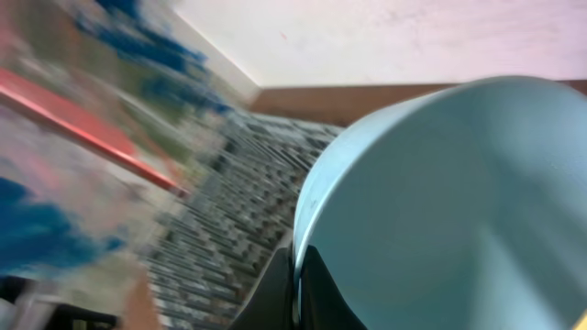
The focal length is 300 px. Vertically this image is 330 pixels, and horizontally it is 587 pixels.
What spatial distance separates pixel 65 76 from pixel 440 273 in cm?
91.2

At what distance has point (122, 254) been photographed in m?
0.894

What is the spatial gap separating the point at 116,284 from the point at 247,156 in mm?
621

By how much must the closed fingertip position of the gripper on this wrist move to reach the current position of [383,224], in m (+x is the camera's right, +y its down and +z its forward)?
(0.043, -0.007, 0.041)

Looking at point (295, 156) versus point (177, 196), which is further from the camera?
point (177, 196)

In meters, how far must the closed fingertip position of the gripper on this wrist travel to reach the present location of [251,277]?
0.465

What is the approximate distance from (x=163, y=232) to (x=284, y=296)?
31.56 inches

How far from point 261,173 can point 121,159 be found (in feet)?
1.566

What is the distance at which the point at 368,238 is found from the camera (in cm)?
13.5

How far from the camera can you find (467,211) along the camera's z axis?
13.9 centimetres

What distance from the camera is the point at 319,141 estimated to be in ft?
1.607

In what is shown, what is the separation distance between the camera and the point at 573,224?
0.121 m

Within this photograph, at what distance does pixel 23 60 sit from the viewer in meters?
0.690

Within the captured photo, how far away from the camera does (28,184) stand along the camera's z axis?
74.0cm

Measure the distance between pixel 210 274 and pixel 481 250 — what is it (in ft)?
1.756

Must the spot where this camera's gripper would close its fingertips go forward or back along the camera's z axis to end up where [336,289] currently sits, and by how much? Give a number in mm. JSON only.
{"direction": "back", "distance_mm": 28}

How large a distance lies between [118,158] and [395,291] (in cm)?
88.2

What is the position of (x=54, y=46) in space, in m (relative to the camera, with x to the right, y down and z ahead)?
(-0.572, -0.284, 0.713)

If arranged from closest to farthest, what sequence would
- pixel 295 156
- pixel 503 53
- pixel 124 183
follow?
pixel 503 53
pixel 295 156
pixel 124 183

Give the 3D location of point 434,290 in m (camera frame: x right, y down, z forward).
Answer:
(0.069, 0.061, 0.143)

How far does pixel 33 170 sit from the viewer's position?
740 millimetres

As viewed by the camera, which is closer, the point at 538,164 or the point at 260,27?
the point at 538,164

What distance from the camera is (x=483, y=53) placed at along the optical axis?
15.47 inches

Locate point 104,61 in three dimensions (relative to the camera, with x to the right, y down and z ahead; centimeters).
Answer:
(-48.9, -26.7, 77.3)

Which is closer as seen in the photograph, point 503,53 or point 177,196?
point 503,53

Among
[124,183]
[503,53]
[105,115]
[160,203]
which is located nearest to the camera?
[503,53]

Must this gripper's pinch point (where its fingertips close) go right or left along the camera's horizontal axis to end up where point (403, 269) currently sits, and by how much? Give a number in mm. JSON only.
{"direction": "right", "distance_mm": 55}
